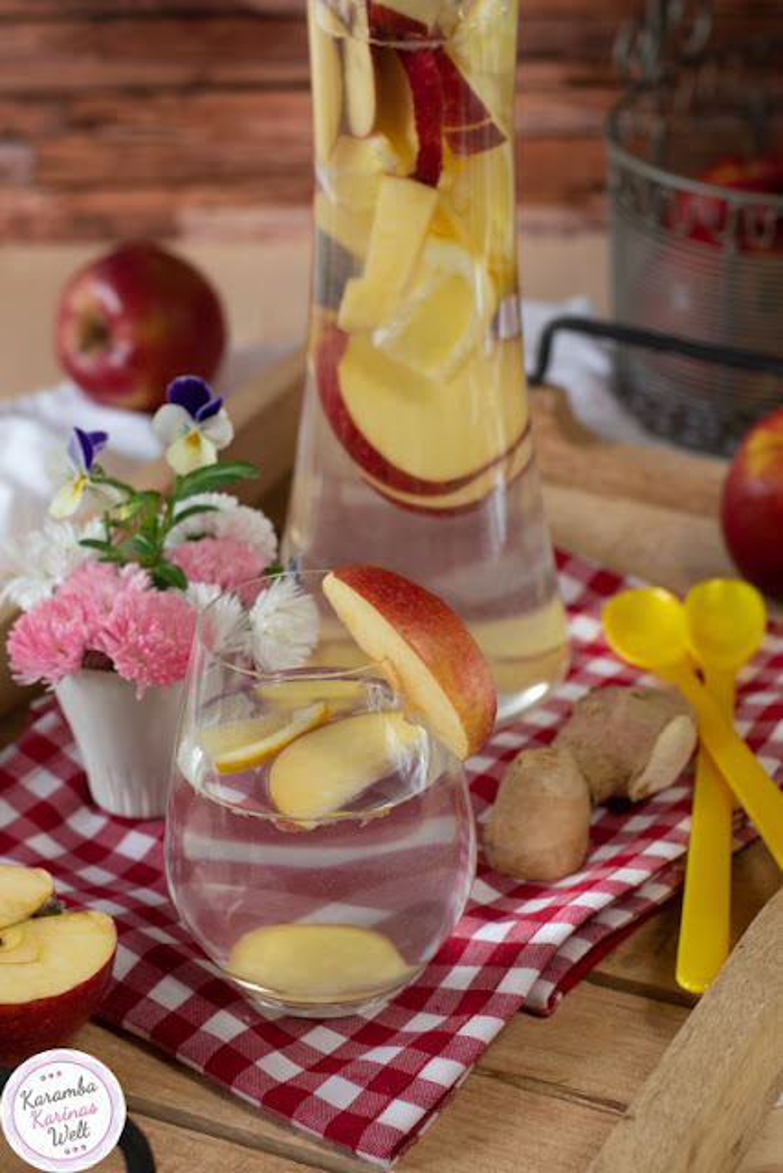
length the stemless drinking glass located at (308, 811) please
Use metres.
It's about 0.112 metres long.
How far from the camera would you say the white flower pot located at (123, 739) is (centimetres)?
Somewhere near 69.8 centimetres.
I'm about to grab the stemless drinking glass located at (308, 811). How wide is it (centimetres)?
7.8 centimetres
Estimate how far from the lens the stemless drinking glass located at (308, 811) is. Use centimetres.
Roughly 58.5 centimetres from the viewpoint.
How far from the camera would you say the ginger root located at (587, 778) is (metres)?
Approximately 0.702 metres.
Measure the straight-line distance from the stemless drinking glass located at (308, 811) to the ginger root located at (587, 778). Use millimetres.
Around 142 millimetres, point to point.
